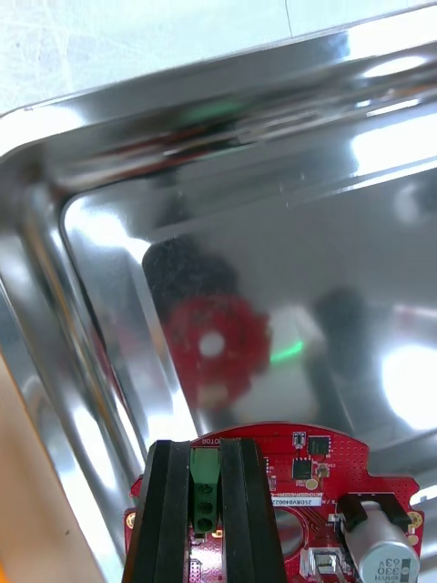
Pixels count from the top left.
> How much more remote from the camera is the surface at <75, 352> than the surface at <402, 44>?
approx. 3.5 centimetres
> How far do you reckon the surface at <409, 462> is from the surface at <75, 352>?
approx. 19.6 centimetres
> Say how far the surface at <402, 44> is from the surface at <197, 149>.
approx. 8.3 centimetres
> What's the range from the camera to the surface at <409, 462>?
approx. 20.6 centimetres
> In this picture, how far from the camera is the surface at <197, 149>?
approx. 15.3 centimetres
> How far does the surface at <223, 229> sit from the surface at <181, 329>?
approx. 5.1 centimetres
